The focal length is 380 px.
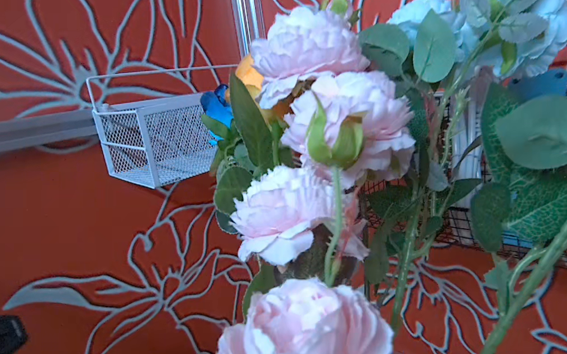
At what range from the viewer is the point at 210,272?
2.279 feet

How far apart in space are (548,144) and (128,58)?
0.562 metres

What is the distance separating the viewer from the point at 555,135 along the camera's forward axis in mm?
143

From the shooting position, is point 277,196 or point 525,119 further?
point 277,196

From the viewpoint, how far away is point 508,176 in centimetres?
15.9

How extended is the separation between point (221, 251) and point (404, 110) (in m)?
0.568

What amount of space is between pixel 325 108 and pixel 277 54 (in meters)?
0.075

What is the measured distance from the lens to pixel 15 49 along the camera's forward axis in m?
0.491

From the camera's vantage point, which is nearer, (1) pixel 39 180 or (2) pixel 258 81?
(2) pixel 258 81

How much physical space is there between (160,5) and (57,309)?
43.7cm

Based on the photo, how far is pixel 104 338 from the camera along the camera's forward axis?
1.885 feet

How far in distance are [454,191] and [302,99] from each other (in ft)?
0.420

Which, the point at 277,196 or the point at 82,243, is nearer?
the point at 277,196

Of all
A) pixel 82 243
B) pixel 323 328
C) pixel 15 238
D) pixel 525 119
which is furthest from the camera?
pixel 82 243

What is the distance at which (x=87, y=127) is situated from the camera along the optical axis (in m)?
0.524

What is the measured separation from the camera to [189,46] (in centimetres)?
64.1

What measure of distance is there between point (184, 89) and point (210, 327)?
40.4cm

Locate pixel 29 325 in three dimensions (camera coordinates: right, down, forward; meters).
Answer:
(-0.332, 0.186, 0.512)

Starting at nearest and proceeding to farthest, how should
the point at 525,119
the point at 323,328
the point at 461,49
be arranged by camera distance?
the point at 323,328 < the point at 525,119 < the point at 461,49

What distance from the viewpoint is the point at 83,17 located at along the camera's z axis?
53.8cm

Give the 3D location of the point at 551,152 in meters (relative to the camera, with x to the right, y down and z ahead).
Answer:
(0.110, -0.009, 0.145)

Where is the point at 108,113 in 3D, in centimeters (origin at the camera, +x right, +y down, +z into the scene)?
(-21.1, -7.0, 48.6)

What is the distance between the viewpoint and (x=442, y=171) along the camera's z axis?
24.7 cm
